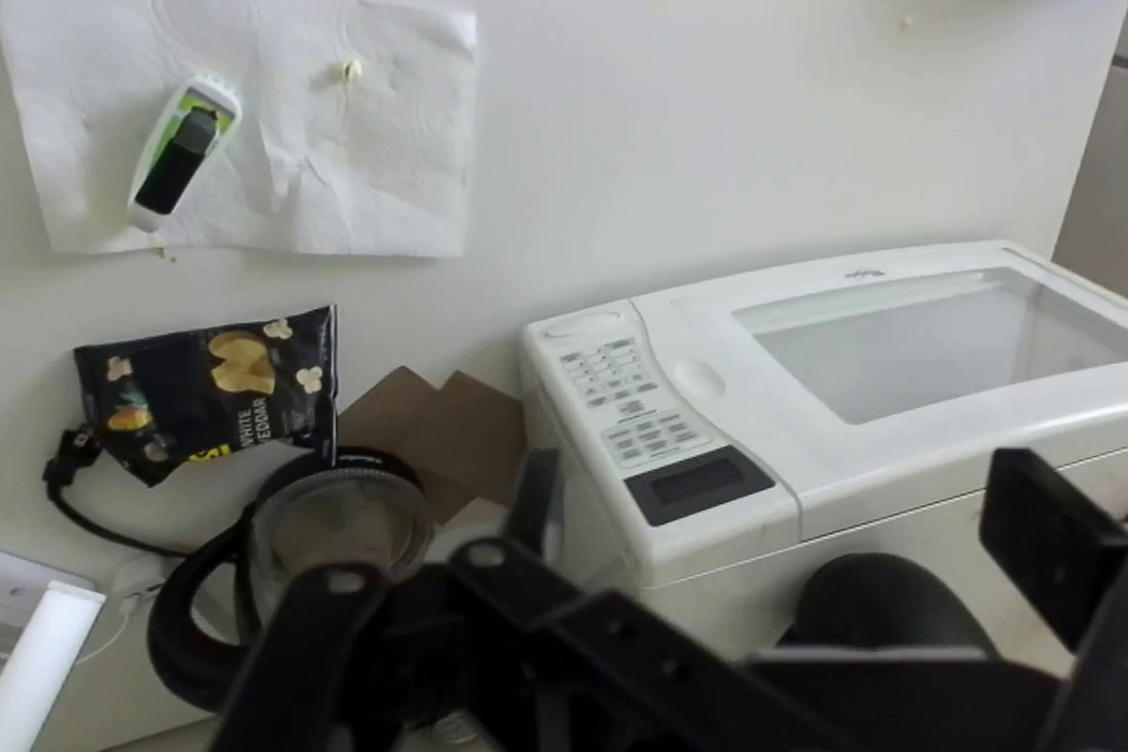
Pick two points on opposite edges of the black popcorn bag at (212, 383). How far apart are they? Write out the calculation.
Real size ≈ 9.3 cm
Opposite edges: (204, 330), (224, 455)
Apparent size = √((224 - 204)² + (455 - 330)²) = 127 px
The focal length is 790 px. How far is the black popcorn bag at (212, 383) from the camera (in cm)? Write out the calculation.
Depth = focal length · real size / apparent size = 790 · 9.3 / 127 = 57.9 cm
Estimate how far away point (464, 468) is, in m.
0.737
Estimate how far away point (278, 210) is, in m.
0.559
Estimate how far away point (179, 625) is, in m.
0.538
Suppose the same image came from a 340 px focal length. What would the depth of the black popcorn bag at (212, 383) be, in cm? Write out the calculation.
Depth = focal length · real size / apparent size = 340 · 9.3 / 127 = 24.9 cm
